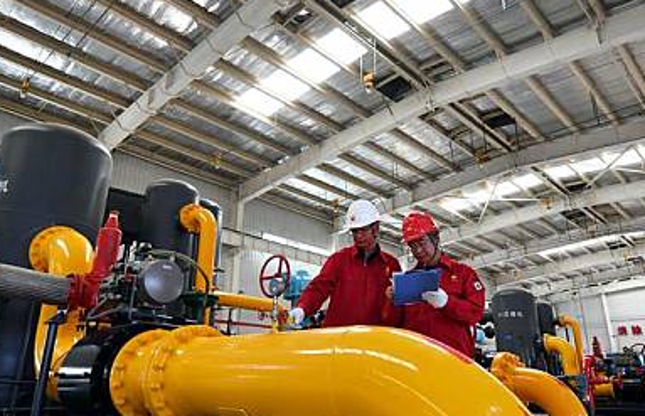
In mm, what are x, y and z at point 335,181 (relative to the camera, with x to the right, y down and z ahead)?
(322, -669, 12291)

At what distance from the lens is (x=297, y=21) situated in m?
7.12

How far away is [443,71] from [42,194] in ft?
21.4

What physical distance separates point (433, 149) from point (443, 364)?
10.1m

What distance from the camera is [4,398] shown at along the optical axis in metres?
3.14

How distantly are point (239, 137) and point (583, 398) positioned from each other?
28.3 feet

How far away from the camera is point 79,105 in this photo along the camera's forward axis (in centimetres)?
887

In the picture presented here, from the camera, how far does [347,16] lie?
673 centimetres

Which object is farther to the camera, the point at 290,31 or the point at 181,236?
the point at 290,31

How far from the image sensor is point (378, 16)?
22.5 feet

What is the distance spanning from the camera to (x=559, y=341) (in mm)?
5278

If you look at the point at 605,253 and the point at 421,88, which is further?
the point at 605,253

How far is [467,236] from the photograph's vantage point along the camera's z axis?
45.2 ft

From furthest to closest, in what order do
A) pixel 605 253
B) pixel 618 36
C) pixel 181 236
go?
1. pixel 605 253
2. pixel 618 36
3. pixel 181 236

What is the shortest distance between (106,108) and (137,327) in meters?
7.80

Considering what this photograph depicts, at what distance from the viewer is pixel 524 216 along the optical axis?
1275 centimetres

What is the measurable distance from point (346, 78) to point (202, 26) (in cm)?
256

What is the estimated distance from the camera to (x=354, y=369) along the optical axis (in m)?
1.18

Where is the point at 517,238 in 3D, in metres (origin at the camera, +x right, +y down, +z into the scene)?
(6.42, 1.02, 16.15)

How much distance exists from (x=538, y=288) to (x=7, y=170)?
21350mm

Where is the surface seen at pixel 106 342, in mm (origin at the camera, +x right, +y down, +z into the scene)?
(-1042, 651, 2259)

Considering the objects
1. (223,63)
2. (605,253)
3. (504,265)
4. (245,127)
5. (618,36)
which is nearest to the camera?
(618,36)

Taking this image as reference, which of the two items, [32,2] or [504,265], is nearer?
[32,2]
